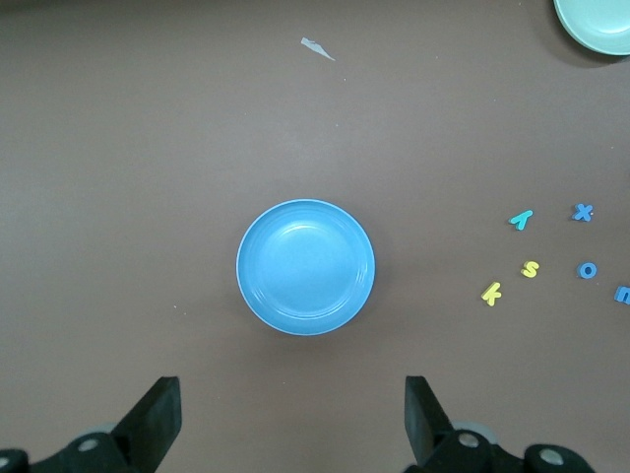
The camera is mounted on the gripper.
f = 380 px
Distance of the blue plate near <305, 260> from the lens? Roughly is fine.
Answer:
about 56 centimetres
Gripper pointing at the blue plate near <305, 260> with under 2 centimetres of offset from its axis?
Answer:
yes
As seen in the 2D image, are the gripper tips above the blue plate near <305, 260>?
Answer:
no
